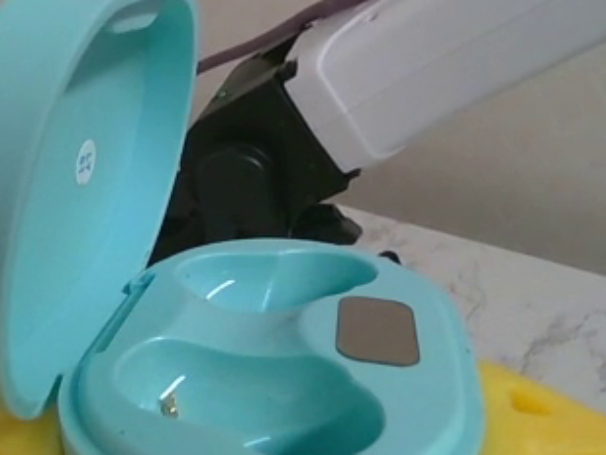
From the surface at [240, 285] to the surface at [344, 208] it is 0.662 m.
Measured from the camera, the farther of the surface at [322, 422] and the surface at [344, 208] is the surface at [344, 208].
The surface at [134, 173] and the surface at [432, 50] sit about 0.205 m from each other.
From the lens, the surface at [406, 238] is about 0.717 m away.
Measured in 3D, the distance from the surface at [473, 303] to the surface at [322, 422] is 0.583 m.
